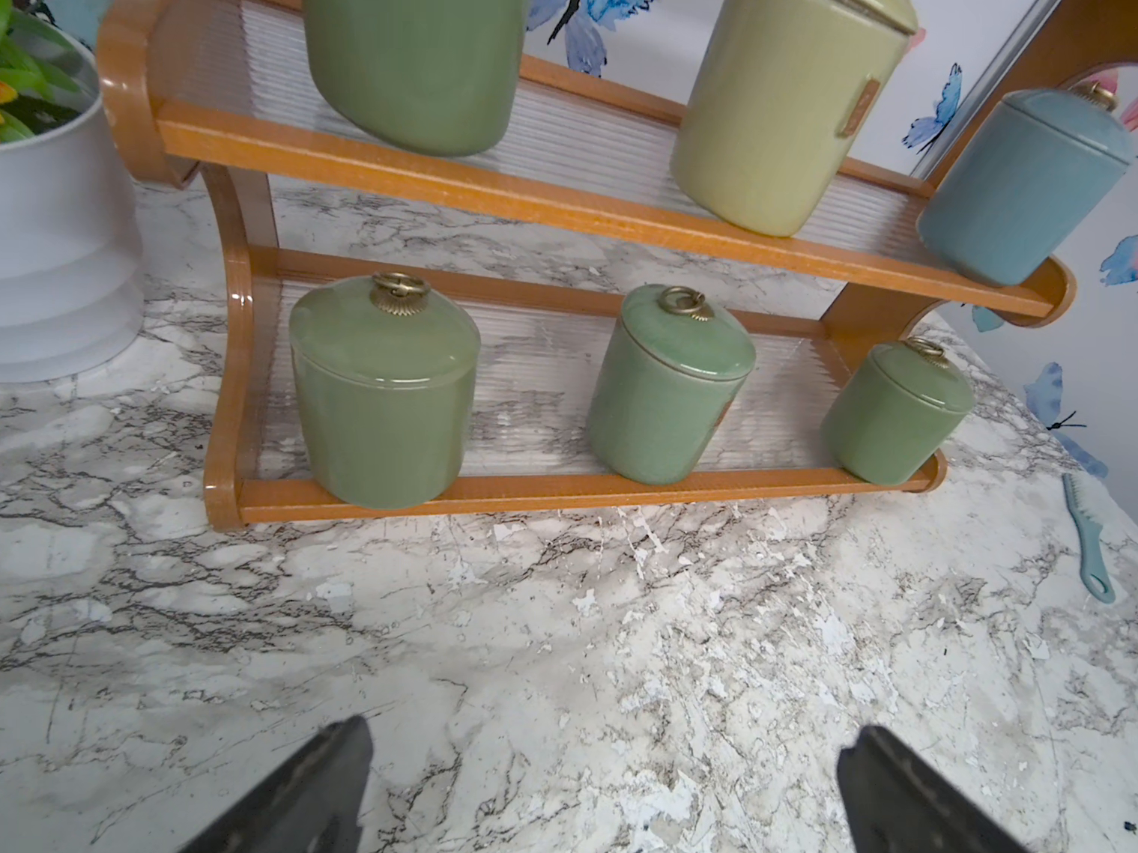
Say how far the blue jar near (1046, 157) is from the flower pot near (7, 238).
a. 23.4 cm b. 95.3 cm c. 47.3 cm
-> c.
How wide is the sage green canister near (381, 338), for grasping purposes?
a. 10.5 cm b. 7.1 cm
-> b.
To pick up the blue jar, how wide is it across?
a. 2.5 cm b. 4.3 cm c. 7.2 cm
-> c.
